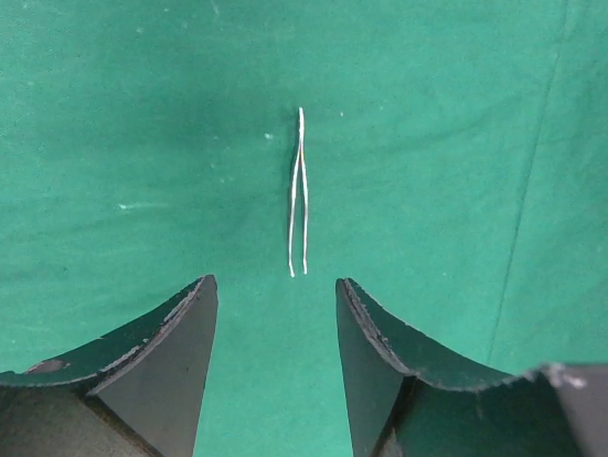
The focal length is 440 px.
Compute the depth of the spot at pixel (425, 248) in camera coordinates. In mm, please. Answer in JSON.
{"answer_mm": 294}

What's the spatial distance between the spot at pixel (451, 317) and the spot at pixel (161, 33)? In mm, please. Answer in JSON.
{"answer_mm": 274}

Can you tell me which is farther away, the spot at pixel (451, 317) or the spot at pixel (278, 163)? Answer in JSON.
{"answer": "spot at pixel (451, 317)"}

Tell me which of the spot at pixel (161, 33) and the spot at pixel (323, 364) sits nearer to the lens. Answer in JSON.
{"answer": "spot at pixel (161, 33)"}

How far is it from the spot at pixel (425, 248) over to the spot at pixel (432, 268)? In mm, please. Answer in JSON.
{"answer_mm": 19}

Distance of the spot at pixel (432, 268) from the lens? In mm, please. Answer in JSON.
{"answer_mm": 304}

